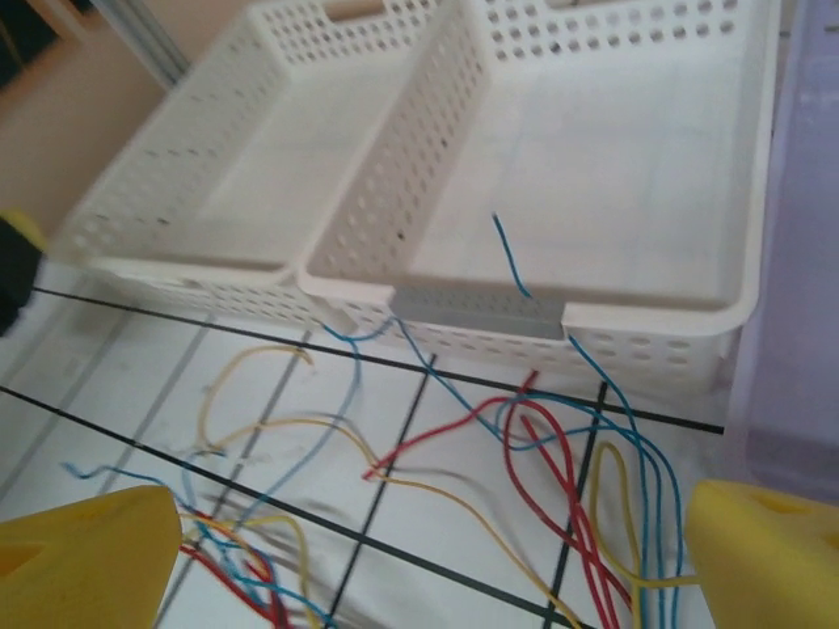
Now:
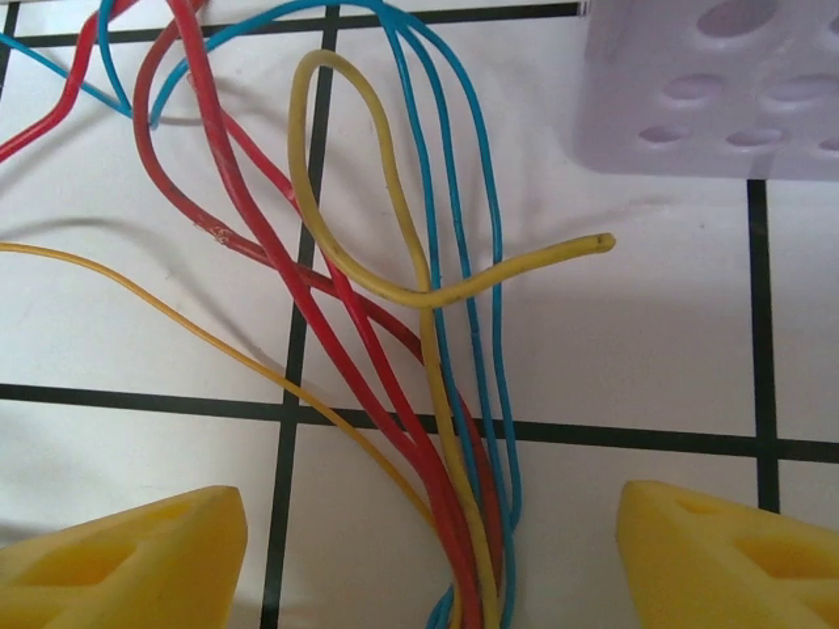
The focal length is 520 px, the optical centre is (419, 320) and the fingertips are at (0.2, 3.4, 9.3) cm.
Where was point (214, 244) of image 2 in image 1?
[533, 515]
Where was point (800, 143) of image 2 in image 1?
out of view
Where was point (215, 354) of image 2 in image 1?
[514, 567]
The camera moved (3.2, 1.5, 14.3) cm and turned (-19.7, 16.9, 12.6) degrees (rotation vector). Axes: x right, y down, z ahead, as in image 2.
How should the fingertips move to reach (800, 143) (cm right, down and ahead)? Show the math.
Match in image 1: out of view, so can't triangulate
Depth by eye ≈ 9.0 cm
Right of the camera = (x - centre x) × depth / focal length = (800 - 419) × 9.0 / 520 = 6.6 cm
Down from the camera = (y - centre y) × depth / focal length = (143 - 320) × 9.0 / 520 = -3.1 cm
Offset = (right, down, depth) - fingertips = (6.6, -3.1, 9.0) - (0.2, 3.4, 9.3) = (6.4, -6.5, -0.3) cm
Is that point where the fingertips would close? no
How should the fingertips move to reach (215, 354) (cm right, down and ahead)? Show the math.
Match in image 1: (514, 567)
Lens distortion: small
Without the rotation = (514, 567) rotated by (19.7, -16.9, -12.6) degrees = (385, 362)
Shift in x = 385 - 215 = 170 px
Pixels from centre = 385 - 419 = -34 px
Depth = (focal length × move right - pixels from centre × move ahead) / shift = (520 × 3.2 - (-34) × 14.3) / 170 = (1664 - (-486.2)) / 170 = 2150.2 / 170 = 12.6 cm
Right of the camera = (x - centre x) × depth / focal length = (215 - 419) × 12.6 / 520 = -4.9 cm
Down from the camera = (y - centre y) × depth / focal length = (354 - 320) × 12.6 / 520 = 0.8 cm
Offset = (right, down, depth) - fingertips = (-4.9, 0.8, 12.6) - (0.2, 3.4, 9.3) = (-5.1, -2.6, 3.3) cm
Is that point where the fingertips would close? no
